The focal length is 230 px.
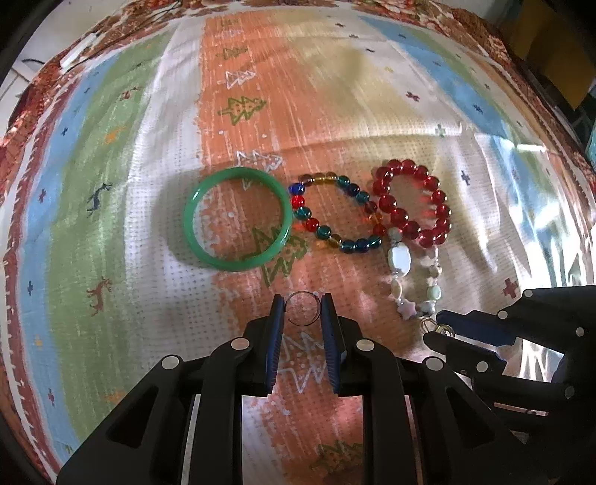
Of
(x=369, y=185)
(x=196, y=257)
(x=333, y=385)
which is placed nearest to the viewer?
(x=333, y=385)

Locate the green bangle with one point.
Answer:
[238, 224]

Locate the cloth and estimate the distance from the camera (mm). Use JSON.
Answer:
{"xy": [335, 93], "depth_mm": 188}

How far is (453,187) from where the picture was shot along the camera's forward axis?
0.555ft

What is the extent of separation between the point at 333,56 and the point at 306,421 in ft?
1.193

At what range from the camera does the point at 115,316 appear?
11.5 centimetres

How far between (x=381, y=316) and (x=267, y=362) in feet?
0.294

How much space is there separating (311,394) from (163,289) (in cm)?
11.3

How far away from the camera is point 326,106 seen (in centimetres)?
18.1

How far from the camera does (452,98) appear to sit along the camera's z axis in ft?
0.708

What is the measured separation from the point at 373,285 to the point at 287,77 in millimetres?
217

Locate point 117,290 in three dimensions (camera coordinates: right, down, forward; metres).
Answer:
(-0.129, 0.030, 0.120)

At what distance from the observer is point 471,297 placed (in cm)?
14.4

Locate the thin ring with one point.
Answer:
[303,309]

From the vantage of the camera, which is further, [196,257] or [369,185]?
[369,185]

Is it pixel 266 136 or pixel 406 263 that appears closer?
pixel 406 263

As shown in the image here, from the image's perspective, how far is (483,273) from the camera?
0.150 metres

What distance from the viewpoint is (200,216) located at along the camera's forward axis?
144 mm

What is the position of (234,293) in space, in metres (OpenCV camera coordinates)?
(-0.040, 0.028, 0.132)

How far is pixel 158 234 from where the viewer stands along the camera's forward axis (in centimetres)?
13.6
